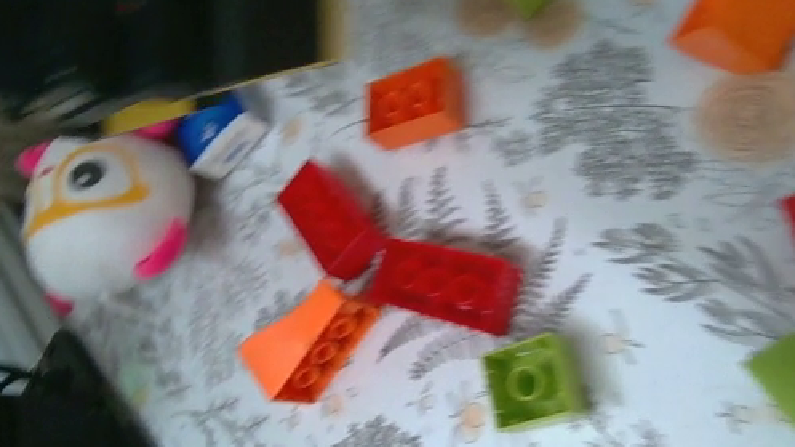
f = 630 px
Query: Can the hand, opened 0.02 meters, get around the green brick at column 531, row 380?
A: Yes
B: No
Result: B
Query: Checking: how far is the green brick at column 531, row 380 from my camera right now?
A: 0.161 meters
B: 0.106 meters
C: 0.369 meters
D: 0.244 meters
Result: D
